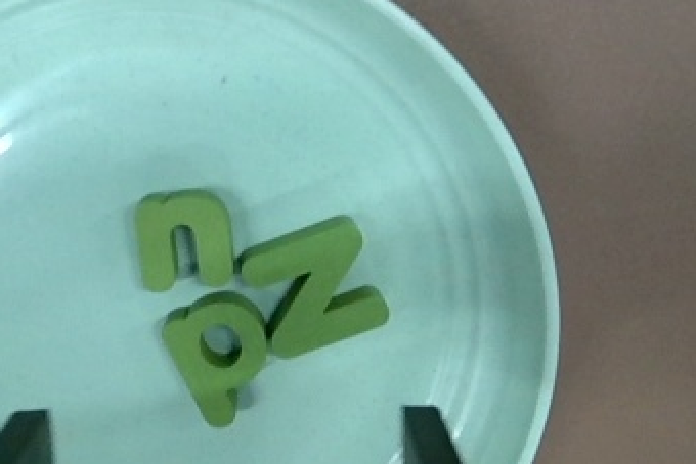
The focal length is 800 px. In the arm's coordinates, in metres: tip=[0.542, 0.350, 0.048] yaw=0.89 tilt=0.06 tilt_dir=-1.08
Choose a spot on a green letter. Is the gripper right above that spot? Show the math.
Green letter: pixel (312, 317)
Where the gripper would land: (238, 353)
Gap right in the image ~ 0.019 m
Gap up in the image ~ 0.009 m
Image right, in the arm's axes = (cos(yaw), sin(yaw)) = (cos(0.89), sin(0.89)) = (0.629, 0.777)
Image up, in the arm's axes = (-sin(yaw), cos(yaw)) = (-0.777, 0.629)
Move = gap right * image right + gap up * image up = 0.019 * (0.629, 0.777) + 0.009 * (-0.777, 0.629) = (0.005, 0.020) m
New position = tip + move = (0.542, 0.350) + (0.005, 0.020) = (0.547, 0.370) m
Length of the move = sqrt(0.005**2 + 0.020**2) = 0.021 m
Lined up (within 0.02 m)? 0.021 >= 0.02, so no
